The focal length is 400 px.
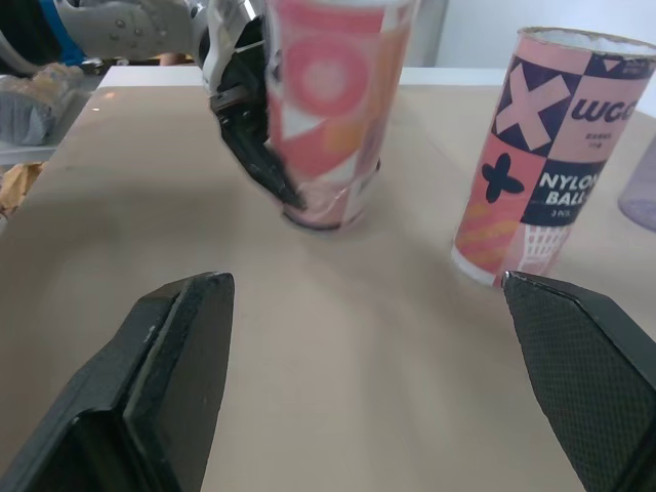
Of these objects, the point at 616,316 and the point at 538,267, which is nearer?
the point at 616,316

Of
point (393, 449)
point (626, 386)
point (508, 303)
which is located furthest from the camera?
point (393, 449)

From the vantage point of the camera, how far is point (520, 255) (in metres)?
0.247

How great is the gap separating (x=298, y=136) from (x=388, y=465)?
17.0cm

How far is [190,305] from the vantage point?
0.235 feet

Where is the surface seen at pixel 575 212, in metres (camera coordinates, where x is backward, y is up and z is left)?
(-0.232, 0.020, -0.145)

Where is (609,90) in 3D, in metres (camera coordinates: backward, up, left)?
(-0.189, 0.075, -0.135)

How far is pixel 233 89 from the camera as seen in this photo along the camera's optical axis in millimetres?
246

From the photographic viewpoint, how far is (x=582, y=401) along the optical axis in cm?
7.1

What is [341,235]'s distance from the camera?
0.979ft

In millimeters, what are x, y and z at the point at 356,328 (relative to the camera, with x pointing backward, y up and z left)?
(-229, -47, -15)

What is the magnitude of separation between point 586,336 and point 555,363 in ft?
0.039

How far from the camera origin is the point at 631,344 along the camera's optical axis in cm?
6.4

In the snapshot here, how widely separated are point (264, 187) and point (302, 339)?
9.9 centimetres

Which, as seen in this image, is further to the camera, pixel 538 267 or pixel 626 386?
pixel 538 267

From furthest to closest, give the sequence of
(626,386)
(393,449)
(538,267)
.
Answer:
(538,267)
(393,449)
(626,386)

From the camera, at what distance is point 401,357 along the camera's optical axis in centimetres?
21.4

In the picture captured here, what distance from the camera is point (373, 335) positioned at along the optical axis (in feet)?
0.740

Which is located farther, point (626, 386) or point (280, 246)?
point (280, 246)

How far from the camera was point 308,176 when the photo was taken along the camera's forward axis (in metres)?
0.245

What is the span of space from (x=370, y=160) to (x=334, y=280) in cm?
7.9

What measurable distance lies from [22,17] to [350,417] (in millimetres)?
327

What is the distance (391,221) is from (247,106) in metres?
0.140
